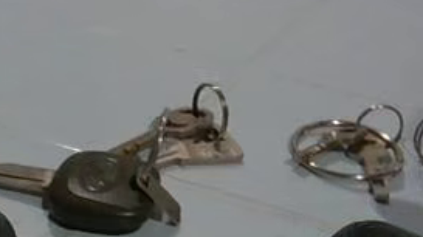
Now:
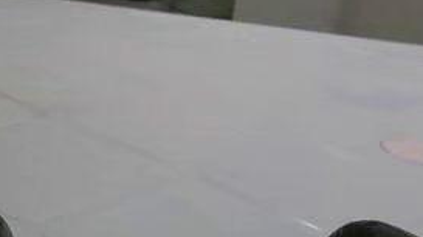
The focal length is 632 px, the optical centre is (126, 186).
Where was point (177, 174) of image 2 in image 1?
out of view
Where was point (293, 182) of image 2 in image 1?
out of view
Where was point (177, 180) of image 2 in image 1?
out of view
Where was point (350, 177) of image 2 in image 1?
out of view
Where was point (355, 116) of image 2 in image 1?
out of view
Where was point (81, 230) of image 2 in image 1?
out of view
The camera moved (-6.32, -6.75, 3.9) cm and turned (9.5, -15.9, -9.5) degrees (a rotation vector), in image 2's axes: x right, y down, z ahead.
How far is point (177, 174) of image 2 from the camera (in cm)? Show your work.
Same point in image 1: out of view, so can't triangulate
Depth ≈ 37.5 cm
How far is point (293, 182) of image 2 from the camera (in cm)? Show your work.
Same point in image 1: out of view, so can't triangulate
Depth ≈ 38.1 cm
